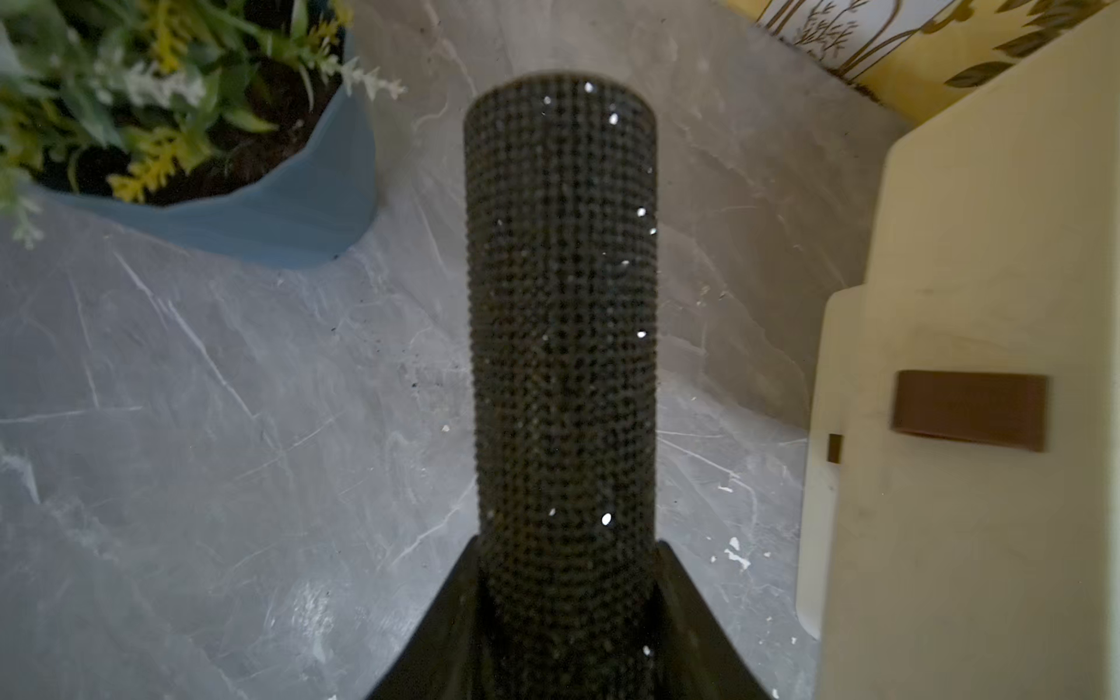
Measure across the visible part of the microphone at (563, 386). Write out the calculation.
Physical size: about 3.3 cm
Opposite edges: (473, 387), (655, 385)
Size in pixels = sqrt((655 - 473)^2 + (387 - 385)^2) = 182 px
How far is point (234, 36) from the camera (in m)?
0.134
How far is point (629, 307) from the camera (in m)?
0.067
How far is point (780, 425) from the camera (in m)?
0.327
